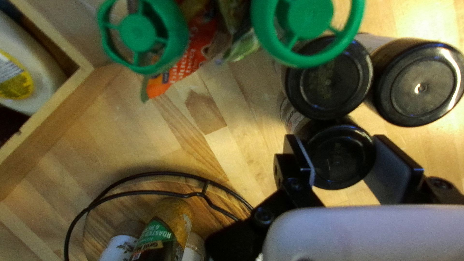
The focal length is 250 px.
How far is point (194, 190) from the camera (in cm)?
26.4
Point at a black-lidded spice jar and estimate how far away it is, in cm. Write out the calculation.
Position in the image: (418, 85)
Edges: (403, 126), (412, 37)
Size in pixels = √((412 − 403)² + (126 − 37)²) = 89 px
True size ≈ 4.6 cm
Distance = focal length × true size ÷ size in pixels = 250 × 4.6 ÷ 89 = 12.9 cm
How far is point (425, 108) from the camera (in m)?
0.134
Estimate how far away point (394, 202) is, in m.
0.128
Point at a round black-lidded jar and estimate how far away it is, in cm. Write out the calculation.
Position in the image: (326, 88)
Edges: (291, 102), (372, 68)
Size in pixels = √((372 − 291)² + (102 − 68)²) = 88 px
True size ≈ 4.3 cm
Distance = focal length × true size ÷ size in pixels = 250 × 4.3 ÷ 88 = 12.2 cm
